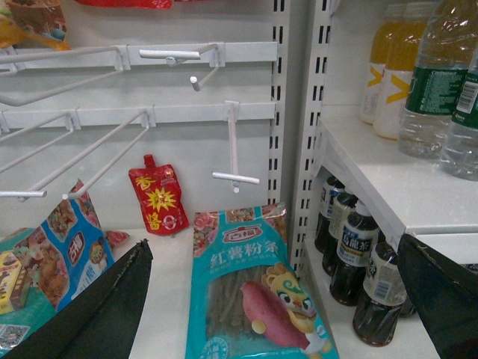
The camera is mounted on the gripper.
Dragging the red packet at column 157, row 187 to the left in the image: toward the centre or away from the centre?
Options: toward the centre | away from the centre
Answer:
away from the centre
Suppose the red packet at column 157, row 187 gets nudged to the left in the picture; would it end up more centred?
Options: no | yes
Answer:
no
